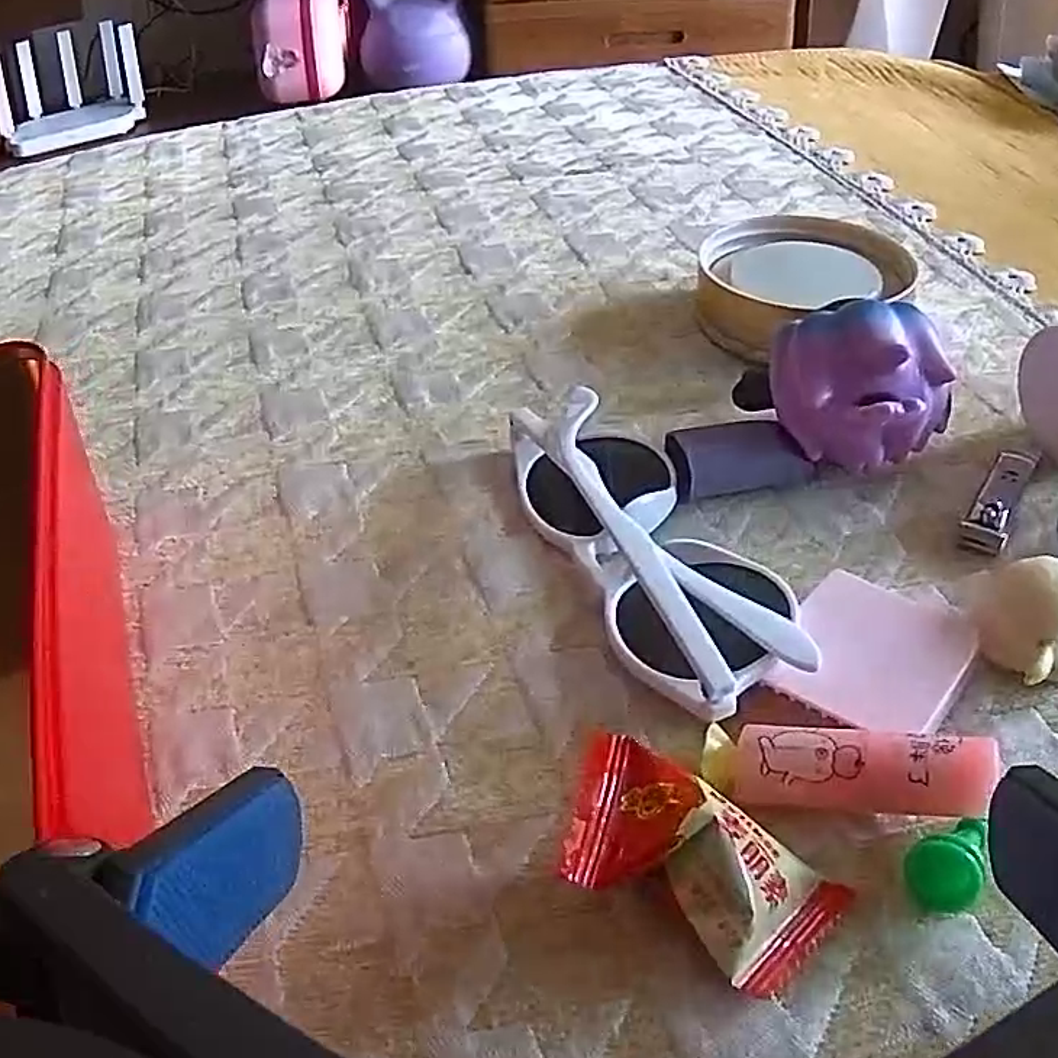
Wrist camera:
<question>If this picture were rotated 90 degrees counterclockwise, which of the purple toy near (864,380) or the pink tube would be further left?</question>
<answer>The purple toy</answer>
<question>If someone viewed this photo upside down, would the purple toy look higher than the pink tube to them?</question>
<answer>No</answer>
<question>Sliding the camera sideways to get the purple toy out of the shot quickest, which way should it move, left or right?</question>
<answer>Left</answer>
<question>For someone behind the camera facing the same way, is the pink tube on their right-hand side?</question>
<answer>Yes</answer>
